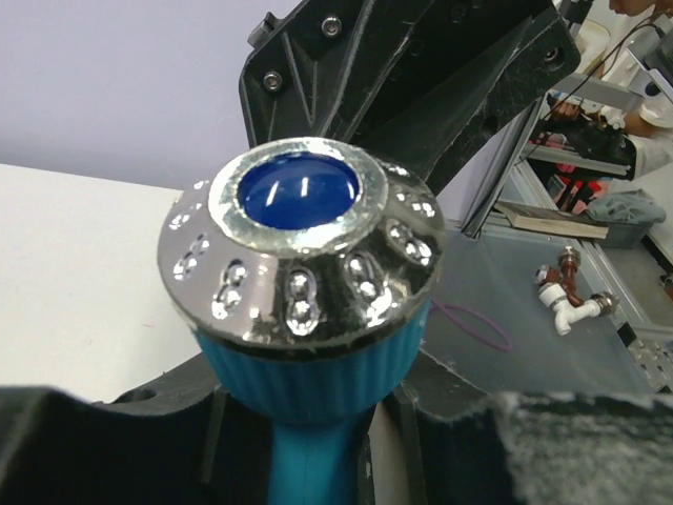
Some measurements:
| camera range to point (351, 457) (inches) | 4 |
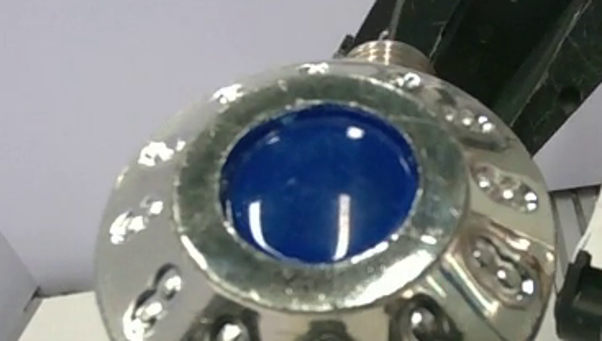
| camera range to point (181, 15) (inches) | 32 |
